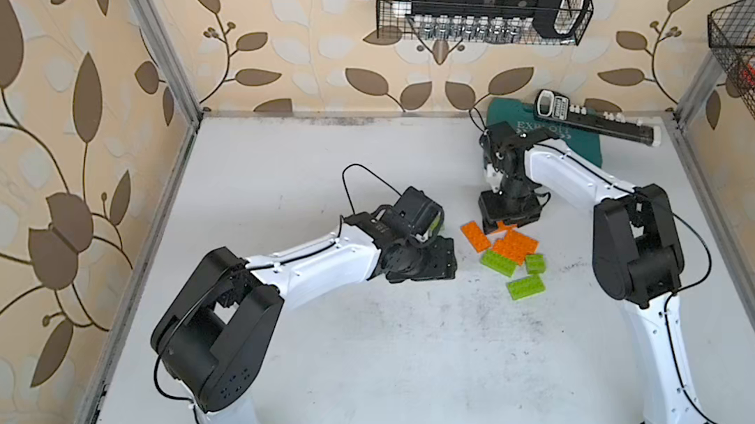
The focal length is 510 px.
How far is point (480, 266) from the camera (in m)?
0.982
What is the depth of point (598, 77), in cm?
118.0
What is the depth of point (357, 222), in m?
0.667
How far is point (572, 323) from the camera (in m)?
0.909
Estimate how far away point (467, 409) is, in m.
0.821
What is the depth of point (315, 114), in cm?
124.5
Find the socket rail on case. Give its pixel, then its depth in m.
(549, 104), 1.160 m
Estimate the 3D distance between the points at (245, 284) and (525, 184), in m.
0.507
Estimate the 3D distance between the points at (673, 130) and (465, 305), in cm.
69.8
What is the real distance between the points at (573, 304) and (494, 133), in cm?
34.6
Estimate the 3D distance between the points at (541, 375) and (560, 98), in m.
0.603
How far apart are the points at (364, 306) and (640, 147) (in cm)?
67.4
